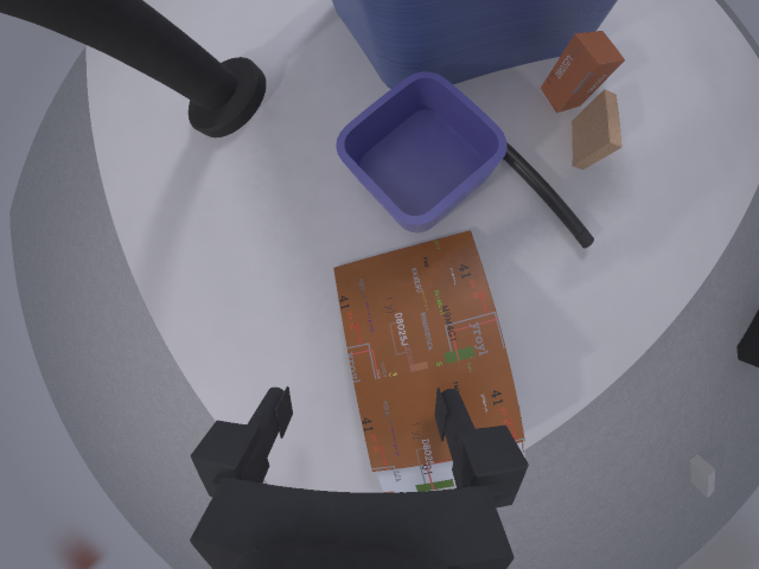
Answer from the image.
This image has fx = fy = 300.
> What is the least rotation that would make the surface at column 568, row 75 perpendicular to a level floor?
0°
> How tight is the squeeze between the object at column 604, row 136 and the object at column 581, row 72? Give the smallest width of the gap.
1.1cm
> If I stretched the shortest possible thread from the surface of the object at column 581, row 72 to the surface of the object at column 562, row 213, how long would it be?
6.4cm
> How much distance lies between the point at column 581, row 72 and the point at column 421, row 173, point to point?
15.1cm
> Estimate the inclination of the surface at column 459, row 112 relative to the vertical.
0°
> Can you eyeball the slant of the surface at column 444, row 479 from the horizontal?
0°
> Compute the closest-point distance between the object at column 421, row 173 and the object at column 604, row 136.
7.5cm
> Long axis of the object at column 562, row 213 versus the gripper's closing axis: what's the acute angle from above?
45°
